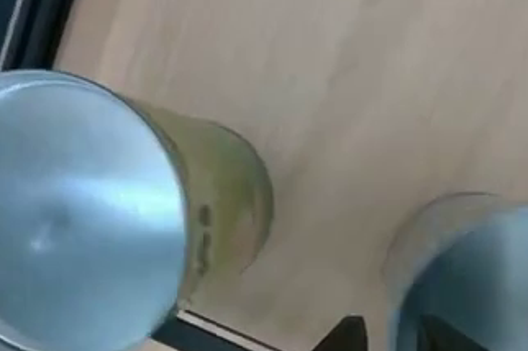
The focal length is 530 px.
1. what's the in-plane offset to the yellow-green can @ <56, 214> from the tool tip's line
A rough figure will do.
left 0.08 meters, up 0.02 meters
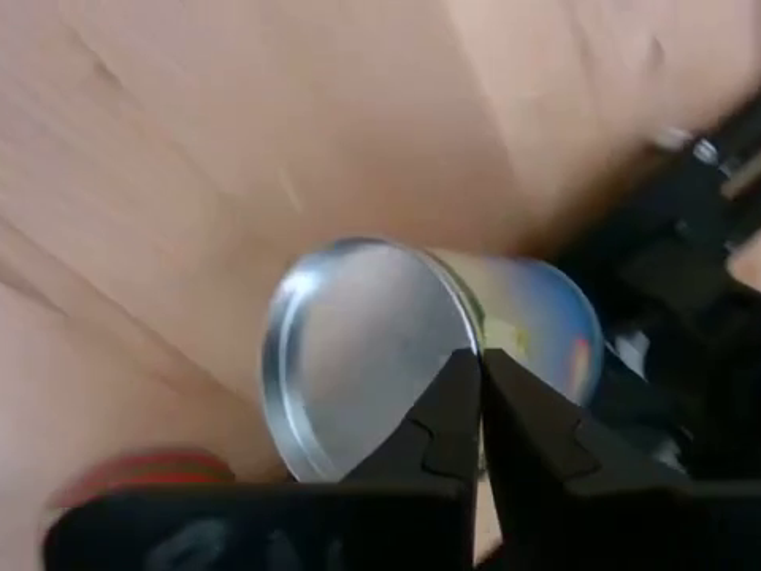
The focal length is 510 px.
2. what's the in-plane offset to the tipped can @ <393, 373> from the tool tip's line
A rough figure will do.
left 0.02 meters, down 0.01 meters
